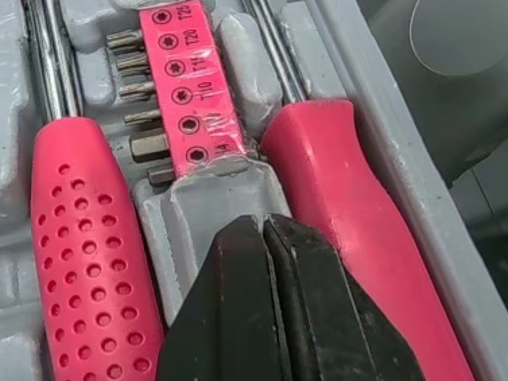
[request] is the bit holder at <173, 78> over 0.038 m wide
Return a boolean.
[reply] false
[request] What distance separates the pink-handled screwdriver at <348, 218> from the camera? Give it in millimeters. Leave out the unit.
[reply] 101
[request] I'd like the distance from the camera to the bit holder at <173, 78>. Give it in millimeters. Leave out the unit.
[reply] 119
